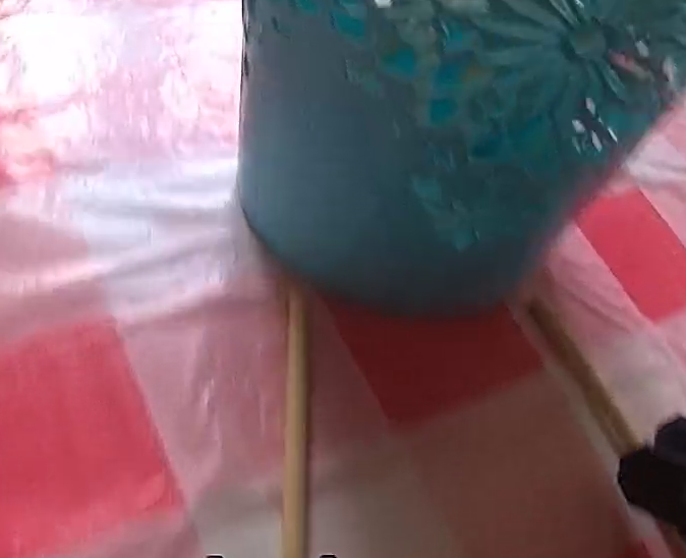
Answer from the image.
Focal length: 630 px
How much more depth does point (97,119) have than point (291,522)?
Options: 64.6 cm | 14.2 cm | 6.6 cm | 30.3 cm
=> 6.6 cm
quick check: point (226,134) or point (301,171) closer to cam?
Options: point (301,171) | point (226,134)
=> point (301,171)
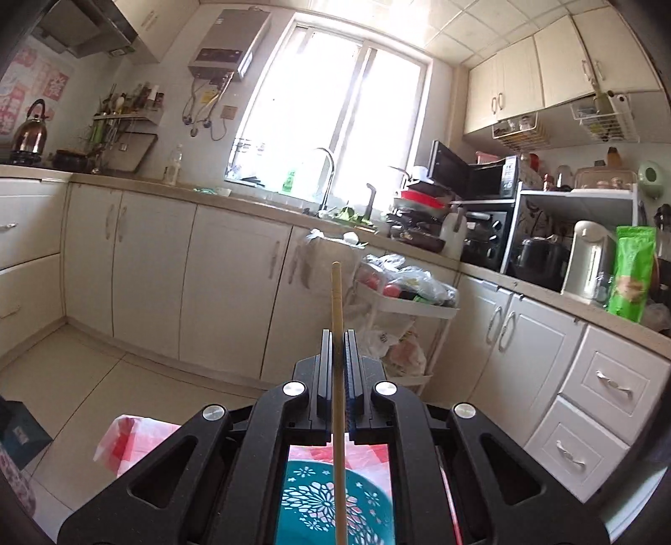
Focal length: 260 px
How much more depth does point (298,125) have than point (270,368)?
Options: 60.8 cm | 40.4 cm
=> 40.4 cm
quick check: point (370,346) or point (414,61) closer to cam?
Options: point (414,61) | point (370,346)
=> point (370,346)
